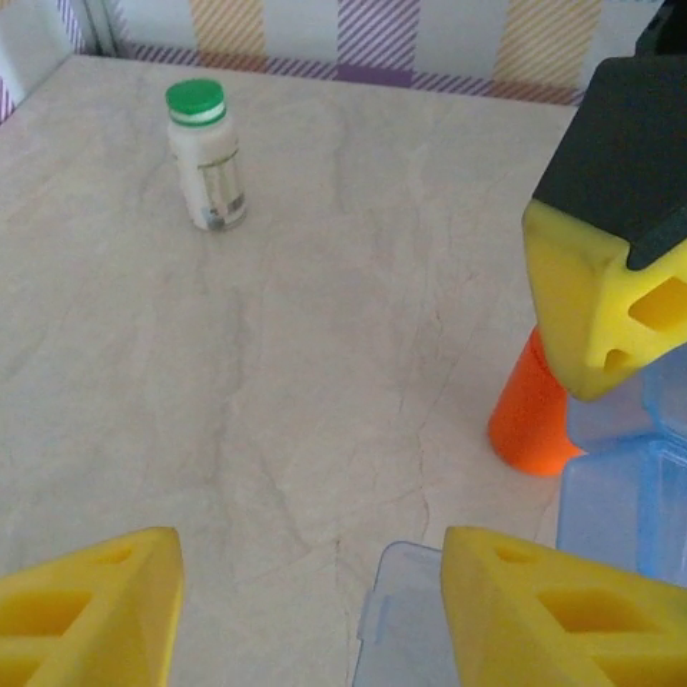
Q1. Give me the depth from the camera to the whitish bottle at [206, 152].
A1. 40 cm

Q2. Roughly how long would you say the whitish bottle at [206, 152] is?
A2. 11 cm

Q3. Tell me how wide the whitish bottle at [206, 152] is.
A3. 5 cm

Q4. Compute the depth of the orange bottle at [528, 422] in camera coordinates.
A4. 29 cm

